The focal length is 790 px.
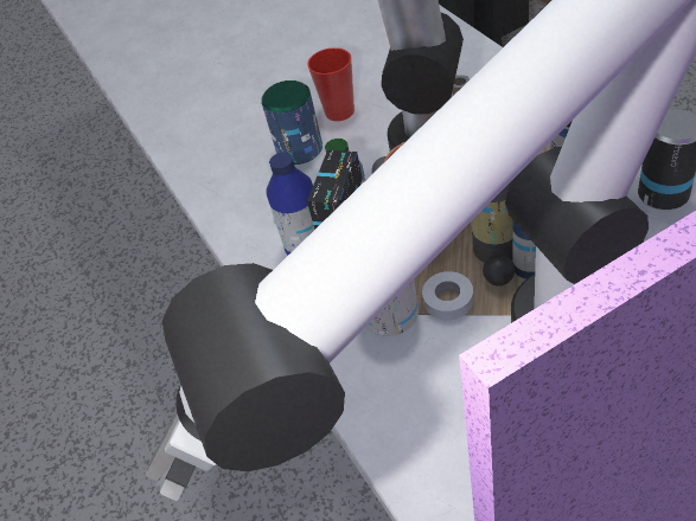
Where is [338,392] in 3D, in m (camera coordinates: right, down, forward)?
(-0.006, 0.088, 0.524)

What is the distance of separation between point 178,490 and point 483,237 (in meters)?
0.514

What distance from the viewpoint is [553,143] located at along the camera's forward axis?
994mm

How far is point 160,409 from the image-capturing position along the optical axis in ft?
6.674

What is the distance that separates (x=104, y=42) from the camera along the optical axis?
155.8cm

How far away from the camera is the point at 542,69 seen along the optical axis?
1.823 ft

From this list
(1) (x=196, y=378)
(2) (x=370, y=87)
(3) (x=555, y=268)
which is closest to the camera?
(1) (x=196, y=378)

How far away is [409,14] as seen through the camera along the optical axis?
99.8cm

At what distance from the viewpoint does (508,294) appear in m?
0.993

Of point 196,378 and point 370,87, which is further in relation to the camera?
point 370,87

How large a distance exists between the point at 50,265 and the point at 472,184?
2.160m

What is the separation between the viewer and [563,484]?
17.19 inches

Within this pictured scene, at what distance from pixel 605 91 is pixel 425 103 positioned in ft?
1.339

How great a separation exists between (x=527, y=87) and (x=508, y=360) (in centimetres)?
28.7

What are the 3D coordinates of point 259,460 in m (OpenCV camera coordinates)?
(-0.061, 0.137, 0.538)

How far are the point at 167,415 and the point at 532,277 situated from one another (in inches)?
51.87

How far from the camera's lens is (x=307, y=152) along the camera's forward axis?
3.952 ft

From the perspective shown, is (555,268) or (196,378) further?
(555,268)

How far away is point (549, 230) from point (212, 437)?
1.371ft

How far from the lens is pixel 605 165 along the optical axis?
0.726 m

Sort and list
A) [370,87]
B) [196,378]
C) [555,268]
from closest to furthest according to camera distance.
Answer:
[196,378] → [555,268] → [370,87]

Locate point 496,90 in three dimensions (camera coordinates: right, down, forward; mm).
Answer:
(104, -120, 554)
